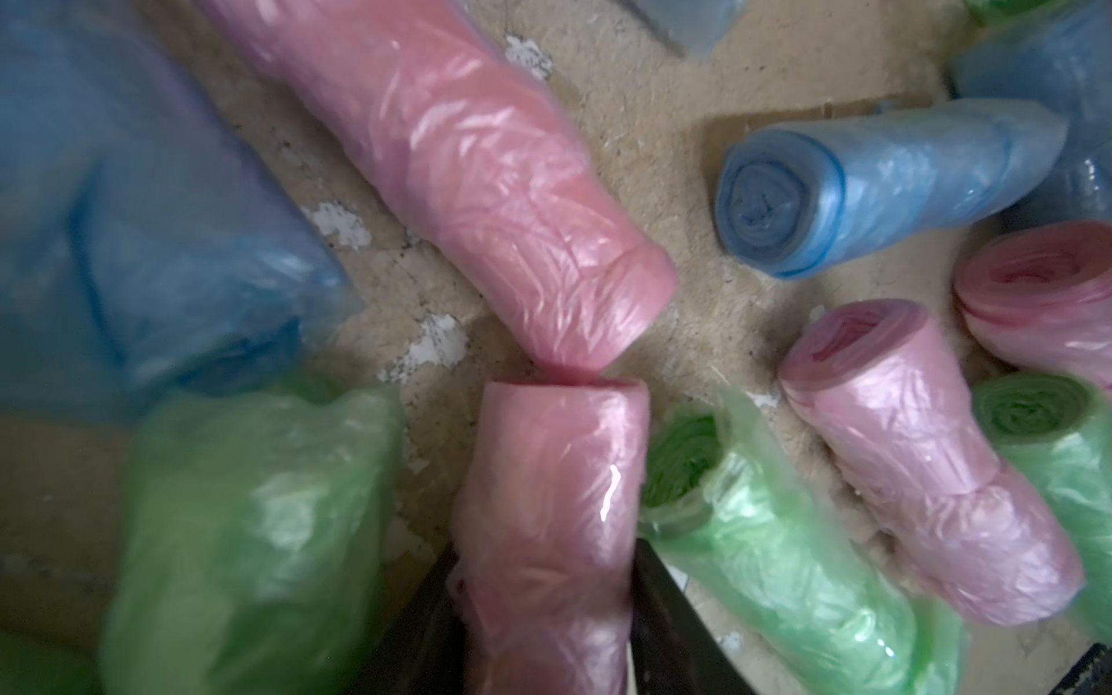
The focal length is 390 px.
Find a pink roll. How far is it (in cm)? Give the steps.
Location: (453, 131)
Opposite edges: (384, 200), (522, 70)
Apparent span = √((522 - 384)² + (200 - 70)²) = 190 px
True span ≈ 3.6 cm
Distance = focal length × true span / apparent span = 390 × 3.6 / 190 = 7.4 cm
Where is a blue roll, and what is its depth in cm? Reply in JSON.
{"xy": [828, 189], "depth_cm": 9.0}
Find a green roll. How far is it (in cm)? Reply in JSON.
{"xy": [735, 522], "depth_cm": 8.3}
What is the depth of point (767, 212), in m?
0.103
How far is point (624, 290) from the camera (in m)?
0.077
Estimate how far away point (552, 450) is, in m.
0.075
